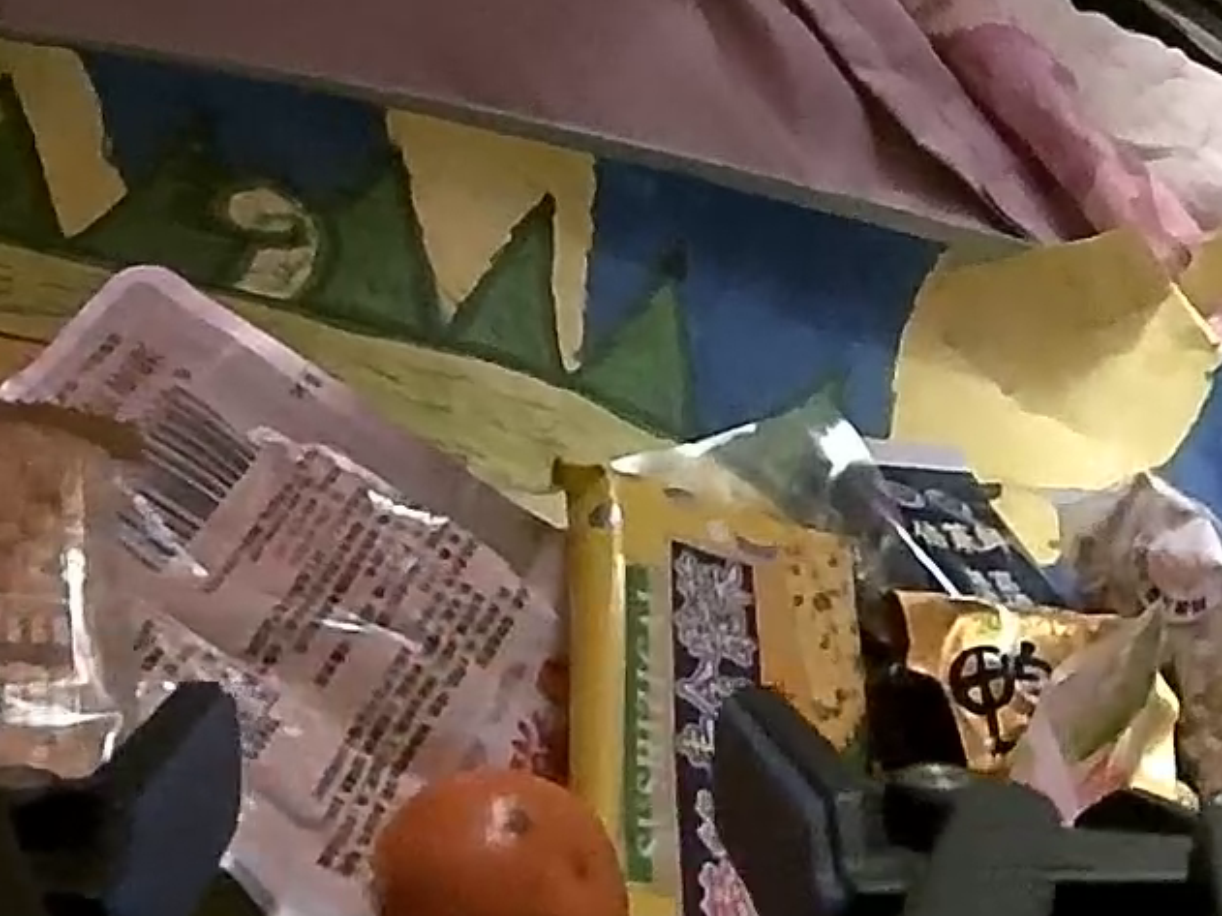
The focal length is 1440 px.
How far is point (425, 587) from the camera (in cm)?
22.3
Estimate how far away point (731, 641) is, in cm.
22.2
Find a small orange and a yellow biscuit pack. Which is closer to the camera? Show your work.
Small orange: at (492, 872), depth ≈ 16.3 cm
Yellow biscuit pack: at (698, 593), depth ≈ 22.6 cm
Comparison: 16.3 < 22.6
Closer: small orange
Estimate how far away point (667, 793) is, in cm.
19.7
